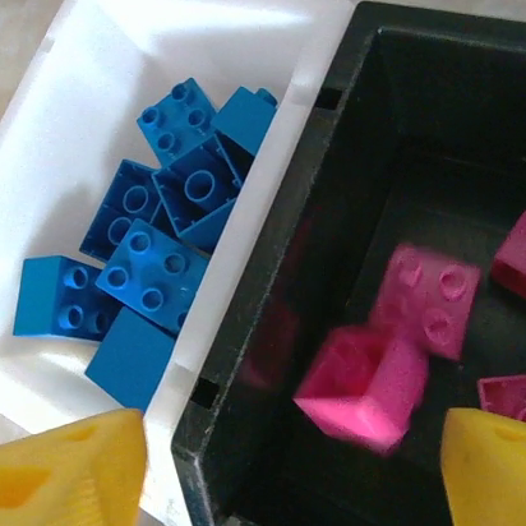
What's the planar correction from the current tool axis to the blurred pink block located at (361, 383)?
Right 2.3 cm and down 4.3 cm.
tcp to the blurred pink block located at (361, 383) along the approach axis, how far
6.4 cm.
